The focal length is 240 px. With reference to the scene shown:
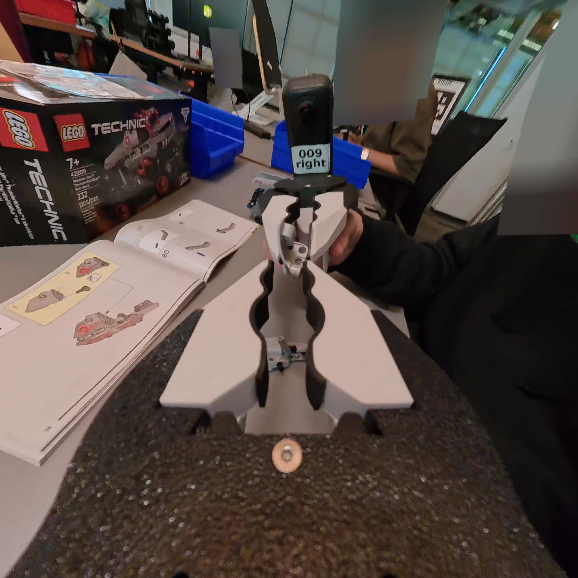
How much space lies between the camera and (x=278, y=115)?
4.964 feet

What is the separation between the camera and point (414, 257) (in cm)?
35.2

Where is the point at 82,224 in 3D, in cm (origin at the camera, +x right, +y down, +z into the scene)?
(-23.8, -7.4, 27.9)

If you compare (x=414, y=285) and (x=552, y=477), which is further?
(x=414, y=285)

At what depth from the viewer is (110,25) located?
2633mm

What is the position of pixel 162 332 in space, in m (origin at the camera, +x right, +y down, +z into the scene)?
(-0.124, 0.043, 0.238)

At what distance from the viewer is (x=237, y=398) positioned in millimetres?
67

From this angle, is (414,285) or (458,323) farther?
(414,285)

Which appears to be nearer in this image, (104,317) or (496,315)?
(104,317)

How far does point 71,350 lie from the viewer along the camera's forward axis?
20.1 centimetres

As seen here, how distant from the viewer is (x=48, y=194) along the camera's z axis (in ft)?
0.81

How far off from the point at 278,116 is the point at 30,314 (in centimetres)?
165.4

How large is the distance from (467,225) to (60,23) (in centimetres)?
457.4

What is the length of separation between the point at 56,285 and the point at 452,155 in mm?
1457

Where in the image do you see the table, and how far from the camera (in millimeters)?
[37,262], 255 millimeters

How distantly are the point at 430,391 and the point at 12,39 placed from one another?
0.64 meters

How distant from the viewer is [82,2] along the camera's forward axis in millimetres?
2554

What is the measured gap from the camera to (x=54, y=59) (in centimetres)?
162.1
